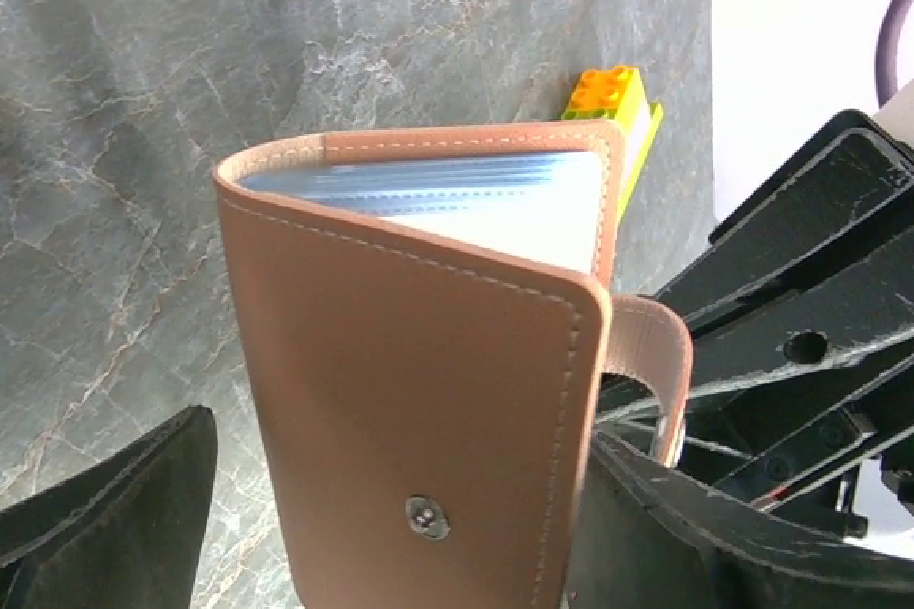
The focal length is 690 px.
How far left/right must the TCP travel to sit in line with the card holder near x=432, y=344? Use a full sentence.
I need to move sideways to line up with the card holder near x=432, y=344, and the move is 9mm right.
